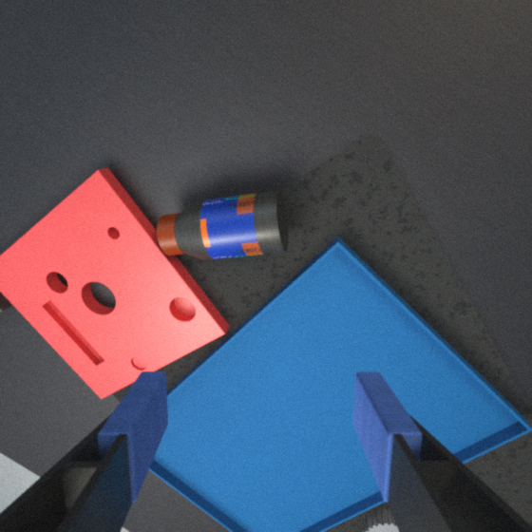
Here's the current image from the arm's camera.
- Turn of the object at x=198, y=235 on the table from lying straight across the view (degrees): 10 degrees
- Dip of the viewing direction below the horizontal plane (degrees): 66 degrees
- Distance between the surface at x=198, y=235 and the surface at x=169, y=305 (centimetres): 9 cm
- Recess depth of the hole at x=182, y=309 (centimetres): 1 cm
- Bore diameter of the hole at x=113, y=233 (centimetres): 1 cm
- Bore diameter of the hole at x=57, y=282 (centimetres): 2 cm
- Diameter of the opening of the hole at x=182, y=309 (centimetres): 2 cm
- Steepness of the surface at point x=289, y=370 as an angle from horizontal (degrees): 0 degrees
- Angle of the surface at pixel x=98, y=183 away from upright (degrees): 90 degrees
